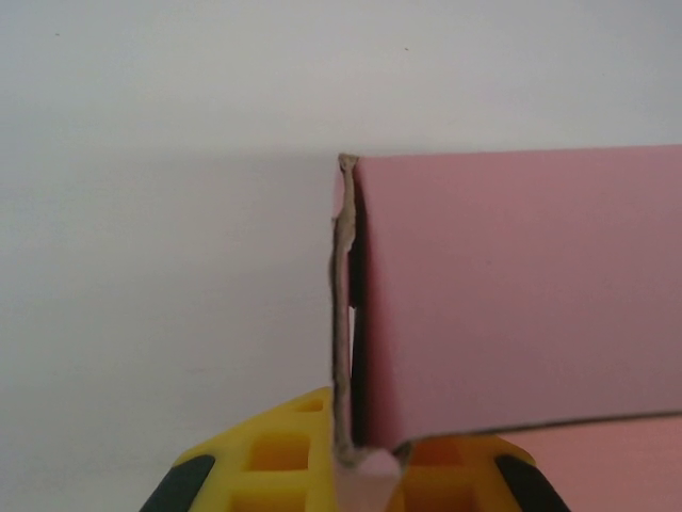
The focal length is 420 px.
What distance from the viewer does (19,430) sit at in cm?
16.6

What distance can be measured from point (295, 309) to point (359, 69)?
18.6cm

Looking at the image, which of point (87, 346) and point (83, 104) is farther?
point (83, 104)

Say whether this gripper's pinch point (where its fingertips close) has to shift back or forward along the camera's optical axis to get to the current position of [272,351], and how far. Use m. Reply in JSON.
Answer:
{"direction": "forward", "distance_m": 0.106}

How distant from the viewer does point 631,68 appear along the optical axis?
0.37 meters

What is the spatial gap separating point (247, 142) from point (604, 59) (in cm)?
33.2

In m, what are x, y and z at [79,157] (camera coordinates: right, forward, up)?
(-0.139, 0.224, 0.053)

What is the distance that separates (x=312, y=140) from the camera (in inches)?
10.26

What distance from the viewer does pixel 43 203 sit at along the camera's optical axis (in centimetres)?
20.8

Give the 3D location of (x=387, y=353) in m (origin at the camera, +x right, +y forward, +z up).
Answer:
(0.007, 0.057, -0.013)

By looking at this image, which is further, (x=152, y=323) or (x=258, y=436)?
(x=152, y=323)

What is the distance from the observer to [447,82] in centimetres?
31.1

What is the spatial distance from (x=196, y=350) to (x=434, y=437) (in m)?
0.15

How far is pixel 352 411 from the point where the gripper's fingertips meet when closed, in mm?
16

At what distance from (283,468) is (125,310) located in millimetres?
151

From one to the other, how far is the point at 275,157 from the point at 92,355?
14.1 cm

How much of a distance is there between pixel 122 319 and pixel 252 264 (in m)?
0.07

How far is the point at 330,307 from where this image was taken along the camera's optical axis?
0.703 ft

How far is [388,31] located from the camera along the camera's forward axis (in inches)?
12.74

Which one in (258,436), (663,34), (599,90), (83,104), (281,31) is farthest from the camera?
(663,34)

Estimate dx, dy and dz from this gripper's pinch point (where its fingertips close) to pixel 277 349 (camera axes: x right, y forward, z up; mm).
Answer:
(-31, 107, -10)

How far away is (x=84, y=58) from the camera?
253 mm

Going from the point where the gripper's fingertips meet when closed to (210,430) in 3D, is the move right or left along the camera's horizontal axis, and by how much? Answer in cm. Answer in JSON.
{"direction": "left", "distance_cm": 5.7}

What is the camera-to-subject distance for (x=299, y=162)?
0.25m

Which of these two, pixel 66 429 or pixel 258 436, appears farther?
pixel 66 429

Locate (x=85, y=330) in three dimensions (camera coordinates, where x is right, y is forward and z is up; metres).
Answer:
(-0.113, 0.186, -0.033)

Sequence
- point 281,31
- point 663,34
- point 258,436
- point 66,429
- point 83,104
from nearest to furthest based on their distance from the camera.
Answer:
1. point 258,436
2. point 66,429
3. point 83,104
4. point 281,31
5. point 663,34
